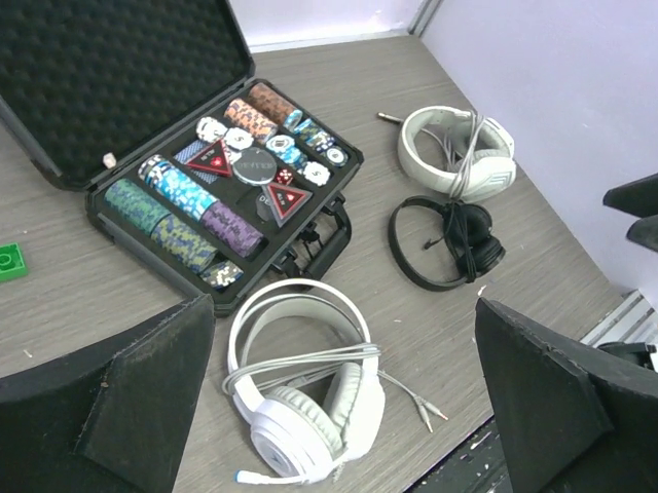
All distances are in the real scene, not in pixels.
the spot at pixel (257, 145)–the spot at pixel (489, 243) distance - 37 cm
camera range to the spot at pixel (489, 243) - 66 cm
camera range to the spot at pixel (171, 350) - 11 cm
